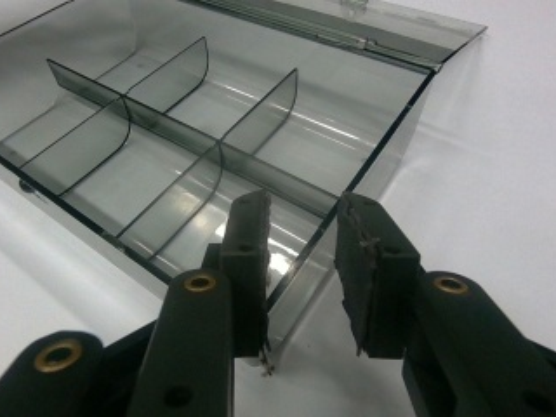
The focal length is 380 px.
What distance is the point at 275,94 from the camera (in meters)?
0.17

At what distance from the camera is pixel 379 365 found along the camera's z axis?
0.410 ft

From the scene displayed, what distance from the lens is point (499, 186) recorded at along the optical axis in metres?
0.17

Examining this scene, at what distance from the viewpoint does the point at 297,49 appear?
172mm

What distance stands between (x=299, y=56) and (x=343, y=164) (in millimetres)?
54

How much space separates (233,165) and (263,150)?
0.03m

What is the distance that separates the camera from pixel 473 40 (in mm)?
239

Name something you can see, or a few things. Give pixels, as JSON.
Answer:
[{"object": "box wall", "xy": [350, 190]}]

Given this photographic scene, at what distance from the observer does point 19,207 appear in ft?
0.55

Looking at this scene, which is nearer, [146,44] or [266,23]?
[266,23]

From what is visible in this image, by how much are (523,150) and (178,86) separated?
0.576 feet

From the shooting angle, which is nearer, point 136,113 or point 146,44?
point 136,113

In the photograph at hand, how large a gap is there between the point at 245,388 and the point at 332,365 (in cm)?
2.9

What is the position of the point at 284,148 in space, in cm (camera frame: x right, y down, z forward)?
(0.3, -2.9, 18.3)

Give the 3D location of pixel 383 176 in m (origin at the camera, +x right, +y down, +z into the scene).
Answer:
(0.042, -0.013, 0.152)

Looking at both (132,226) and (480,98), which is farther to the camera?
(480,98)

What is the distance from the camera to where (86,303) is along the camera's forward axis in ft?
0.46

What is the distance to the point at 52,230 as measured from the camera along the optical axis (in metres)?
0.16
